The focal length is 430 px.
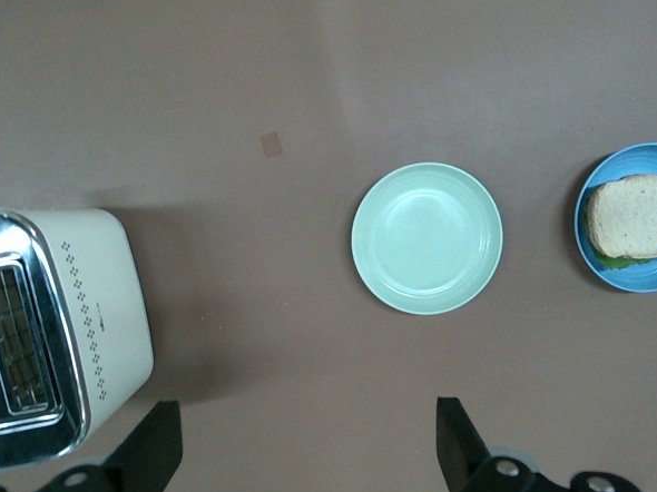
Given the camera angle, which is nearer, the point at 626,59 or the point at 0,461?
the point at 0,461

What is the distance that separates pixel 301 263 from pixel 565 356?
1.306 feet

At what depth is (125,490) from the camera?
11.2 cm

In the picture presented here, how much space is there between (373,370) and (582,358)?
300 millimetres

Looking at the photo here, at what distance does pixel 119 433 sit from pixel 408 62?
64.9cm

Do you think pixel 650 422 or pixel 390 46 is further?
pixel 650 422

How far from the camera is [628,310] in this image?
1.958 feet

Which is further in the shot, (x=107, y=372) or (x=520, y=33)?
(x=520, y=33)

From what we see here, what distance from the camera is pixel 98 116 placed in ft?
1.869

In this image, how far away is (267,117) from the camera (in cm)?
57.0

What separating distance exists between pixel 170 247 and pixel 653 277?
657mm

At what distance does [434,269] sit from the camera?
58.3 centimetres

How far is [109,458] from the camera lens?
116 millimetres

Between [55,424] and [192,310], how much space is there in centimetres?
21.1

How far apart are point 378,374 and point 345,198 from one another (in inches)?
9.87

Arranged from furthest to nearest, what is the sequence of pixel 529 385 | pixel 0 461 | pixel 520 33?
pixel 529 385 > pixel 520 33 > pixel 0 461

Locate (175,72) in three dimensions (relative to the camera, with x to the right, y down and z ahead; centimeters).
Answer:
(-20.0, -22.6, 56.4)

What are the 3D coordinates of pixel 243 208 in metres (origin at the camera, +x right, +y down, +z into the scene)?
(-0.114, -0.050, 0.582)

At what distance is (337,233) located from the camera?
0.586 m

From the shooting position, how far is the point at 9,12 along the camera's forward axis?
1.825 ft

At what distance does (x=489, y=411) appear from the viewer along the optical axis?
613 millimetres

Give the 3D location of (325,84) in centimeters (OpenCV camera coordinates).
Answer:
(-0.4, -21.3, 56.6)

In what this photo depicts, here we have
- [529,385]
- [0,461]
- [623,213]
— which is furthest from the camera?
[529,385]
